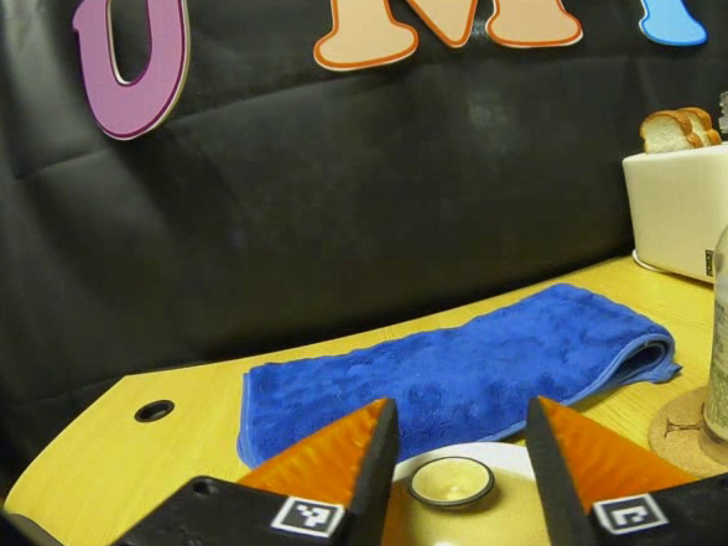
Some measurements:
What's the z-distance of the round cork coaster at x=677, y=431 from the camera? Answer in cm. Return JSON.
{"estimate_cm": 15.4}

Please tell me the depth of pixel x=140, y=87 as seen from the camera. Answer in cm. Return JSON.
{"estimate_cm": 37.0}

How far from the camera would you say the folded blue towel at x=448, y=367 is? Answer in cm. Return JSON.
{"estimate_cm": 27.8}

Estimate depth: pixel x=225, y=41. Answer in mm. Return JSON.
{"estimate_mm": 378}

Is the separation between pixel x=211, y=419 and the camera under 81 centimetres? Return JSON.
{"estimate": true}

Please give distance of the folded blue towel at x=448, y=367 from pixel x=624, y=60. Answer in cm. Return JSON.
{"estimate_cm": 50.9}

